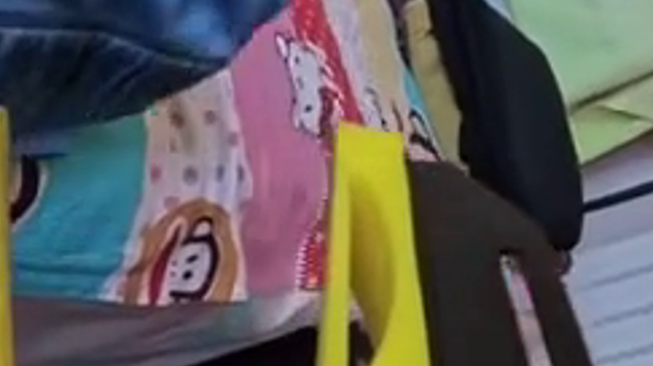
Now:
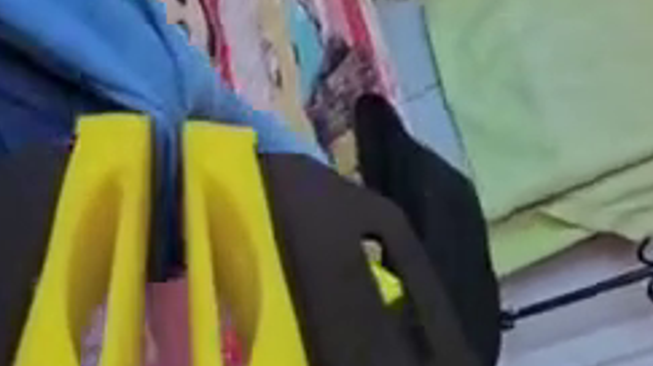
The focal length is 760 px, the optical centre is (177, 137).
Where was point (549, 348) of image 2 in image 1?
[615, 245]
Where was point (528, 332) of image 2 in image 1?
[594, 228]
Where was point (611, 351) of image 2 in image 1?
out of view
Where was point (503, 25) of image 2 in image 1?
out of view
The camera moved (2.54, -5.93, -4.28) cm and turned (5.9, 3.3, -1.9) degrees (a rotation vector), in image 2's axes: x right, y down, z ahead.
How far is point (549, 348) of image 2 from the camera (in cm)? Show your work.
In image 1: (615, 245)
Lens distortion: too large to triangulate
Depth by eye ~ 209.7 cm
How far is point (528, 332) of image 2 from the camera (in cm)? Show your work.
In image 1: (594, 228)
Lens distortion: too large to triangulate
Depth by eye ~ 214.4 cm
